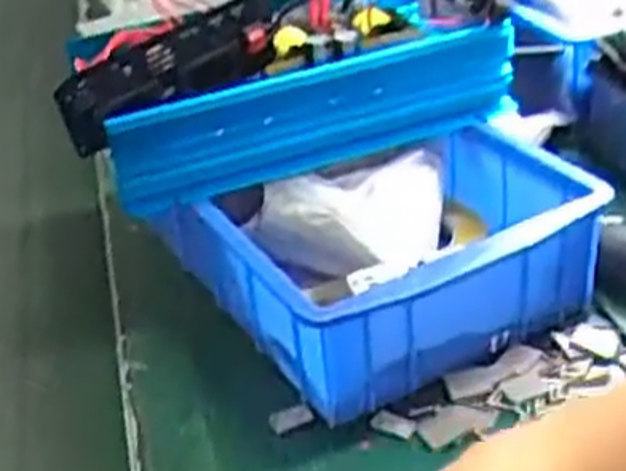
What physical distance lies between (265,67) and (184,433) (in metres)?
0.228

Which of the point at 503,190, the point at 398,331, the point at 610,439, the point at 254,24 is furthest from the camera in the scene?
the point at 503,190

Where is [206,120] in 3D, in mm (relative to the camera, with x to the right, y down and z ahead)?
(-62, -68, 596)

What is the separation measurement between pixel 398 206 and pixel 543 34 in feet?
0.649

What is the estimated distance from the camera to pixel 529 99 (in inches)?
31.02

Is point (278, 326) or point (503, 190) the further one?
point (503, 190)

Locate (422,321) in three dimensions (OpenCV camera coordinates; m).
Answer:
(0.057, 0.045, 0.537)

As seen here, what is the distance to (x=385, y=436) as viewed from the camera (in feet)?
1.788

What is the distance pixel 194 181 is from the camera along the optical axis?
620mm

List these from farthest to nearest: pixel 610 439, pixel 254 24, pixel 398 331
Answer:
pixel 254 24 > pixel 398 331 > pixel 610 439

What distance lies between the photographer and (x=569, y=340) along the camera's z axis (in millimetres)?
590

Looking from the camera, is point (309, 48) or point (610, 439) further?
point (309, 48)

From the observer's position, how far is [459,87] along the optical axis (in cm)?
65.3

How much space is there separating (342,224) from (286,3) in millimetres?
178

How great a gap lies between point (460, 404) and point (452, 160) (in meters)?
0.182

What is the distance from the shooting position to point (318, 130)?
2.071 feet

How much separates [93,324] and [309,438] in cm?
19.0

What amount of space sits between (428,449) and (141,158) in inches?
9.17

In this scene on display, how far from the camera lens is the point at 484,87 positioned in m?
0.665

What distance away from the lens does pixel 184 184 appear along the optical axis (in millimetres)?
617

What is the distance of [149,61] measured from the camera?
58.2cm

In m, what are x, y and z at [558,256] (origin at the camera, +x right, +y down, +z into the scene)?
(0.133, 0.011, 0.558)
